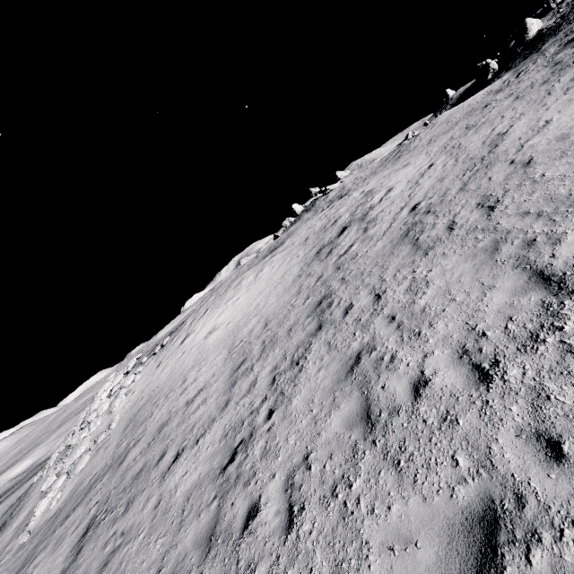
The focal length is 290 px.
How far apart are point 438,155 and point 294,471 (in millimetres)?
18588

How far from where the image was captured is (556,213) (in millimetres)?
6371

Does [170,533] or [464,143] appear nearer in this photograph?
[170,533]

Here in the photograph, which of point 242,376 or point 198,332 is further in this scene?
point 198,332

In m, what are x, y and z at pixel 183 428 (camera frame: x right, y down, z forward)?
(-3.81, 5.19, 10.55)

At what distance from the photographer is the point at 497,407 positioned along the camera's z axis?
417 centimetres

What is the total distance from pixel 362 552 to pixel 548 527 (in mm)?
2231

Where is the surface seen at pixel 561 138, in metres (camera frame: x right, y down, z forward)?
(8.27, -4.46, 8.63)

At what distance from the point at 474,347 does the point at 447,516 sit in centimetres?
273

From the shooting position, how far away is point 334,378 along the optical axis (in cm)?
712

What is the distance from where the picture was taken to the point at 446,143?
18.8m

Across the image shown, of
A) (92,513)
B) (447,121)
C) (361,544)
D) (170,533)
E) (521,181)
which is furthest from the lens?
(447,121)

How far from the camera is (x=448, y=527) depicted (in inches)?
138

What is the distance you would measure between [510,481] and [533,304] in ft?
10.00

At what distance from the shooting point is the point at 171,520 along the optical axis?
7156 mm

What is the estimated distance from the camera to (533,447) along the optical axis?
3.56 meters

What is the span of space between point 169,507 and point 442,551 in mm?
7071

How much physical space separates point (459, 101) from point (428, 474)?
87.6 meters

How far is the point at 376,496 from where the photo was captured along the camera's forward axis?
4355 millimetres

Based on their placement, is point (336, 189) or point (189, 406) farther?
point (336, 189)

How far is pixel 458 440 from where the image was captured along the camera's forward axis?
4.17 metres

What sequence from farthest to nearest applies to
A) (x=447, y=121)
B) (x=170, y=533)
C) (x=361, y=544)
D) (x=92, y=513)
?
(x=447, y=121)
(x=92, y=513)
(x=170, y=533)
(x=361, y=544)

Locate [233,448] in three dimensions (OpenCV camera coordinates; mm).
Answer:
(-1434, 4349, 7711)
